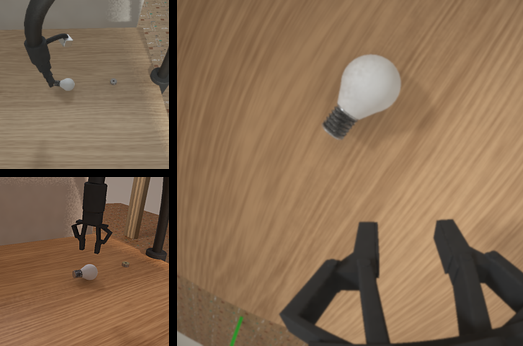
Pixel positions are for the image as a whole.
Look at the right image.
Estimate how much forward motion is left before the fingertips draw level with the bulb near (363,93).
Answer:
approx. 80 millimeters
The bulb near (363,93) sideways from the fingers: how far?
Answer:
27 millimeters left
